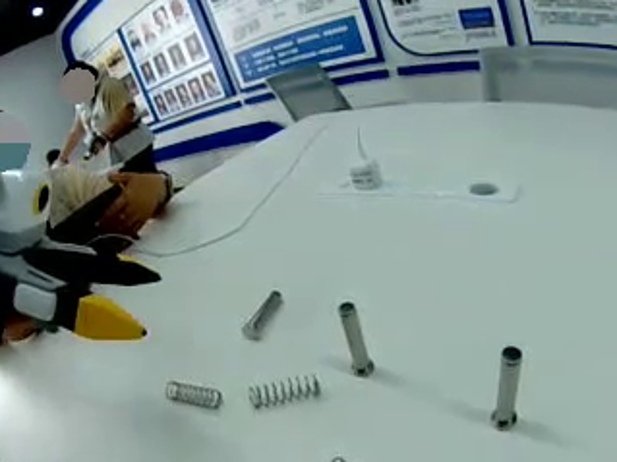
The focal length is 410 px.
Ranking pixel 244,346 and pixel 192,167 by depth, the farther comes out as pixel 192,167.
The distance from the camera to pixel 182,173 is 150.7 in.
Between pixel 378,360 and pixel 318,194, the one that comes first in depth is pixel 378,360.
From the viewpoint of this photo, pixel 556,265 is 12.7 in away.
